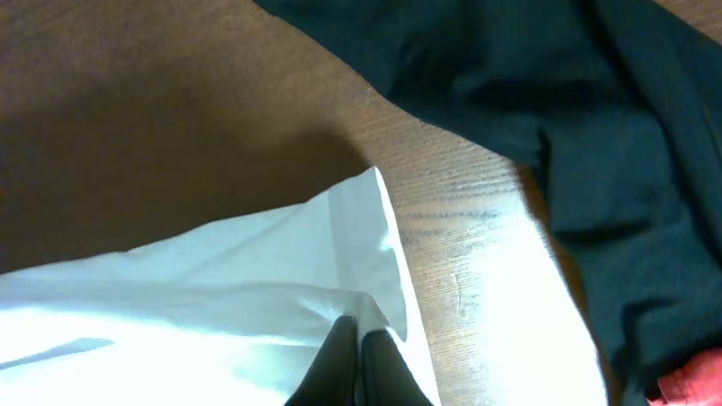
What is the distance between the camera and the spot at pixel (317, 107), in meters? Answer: 0.193
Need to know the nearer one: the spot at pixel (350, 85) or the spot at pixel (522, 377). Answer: spot at pixel (350, 85)
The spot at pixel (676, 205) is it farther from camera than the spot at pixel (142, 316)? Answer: No.
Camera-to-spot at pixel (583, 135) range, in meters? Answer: 0.180
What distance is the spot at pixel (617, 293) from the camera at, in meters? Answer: 0.208
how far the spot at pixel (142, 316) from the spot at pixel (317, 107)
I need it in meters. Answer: 0.164
